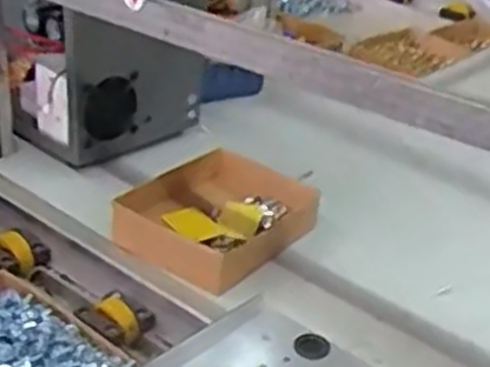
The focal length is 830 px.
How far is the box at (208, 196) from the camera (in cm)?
82.7
